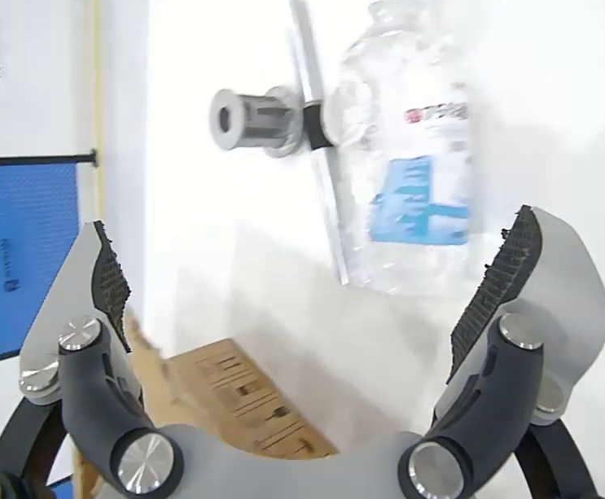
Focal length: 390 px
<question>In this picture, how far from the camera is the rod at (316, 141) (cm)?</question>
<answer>Close to 28.5 cm.</answer>
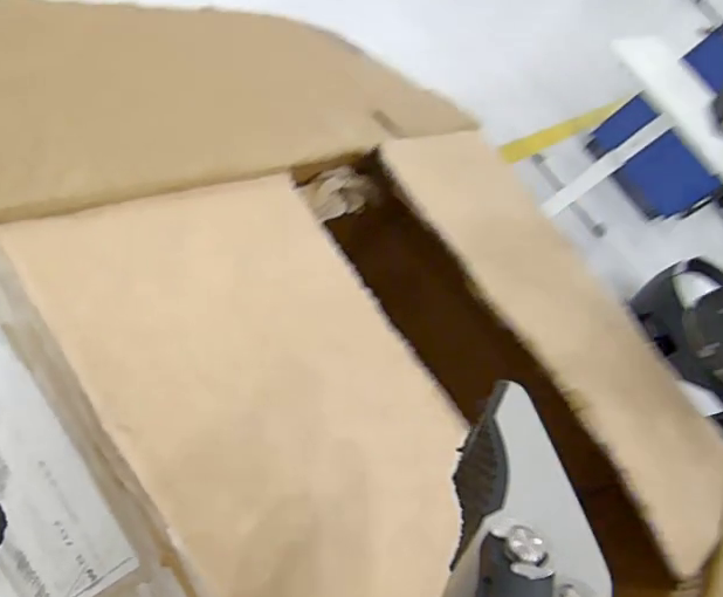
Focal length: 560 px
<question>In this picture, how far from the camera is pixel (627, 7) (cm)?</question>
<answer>Close to 692.0 cm.</answer>
